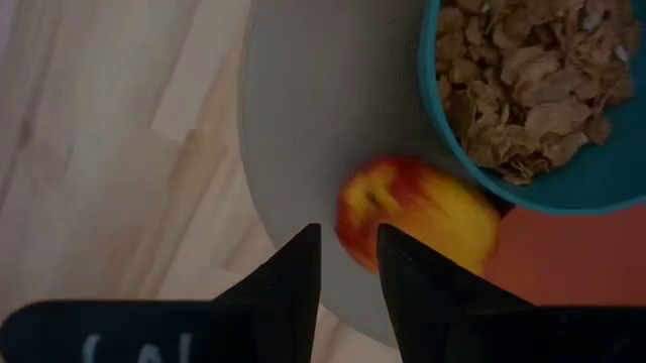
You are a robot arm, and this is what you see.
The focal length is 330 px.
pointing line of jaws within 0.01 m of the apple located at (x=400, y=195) no
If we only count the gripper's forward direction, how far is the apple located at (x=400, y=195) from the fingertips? 0.047 m
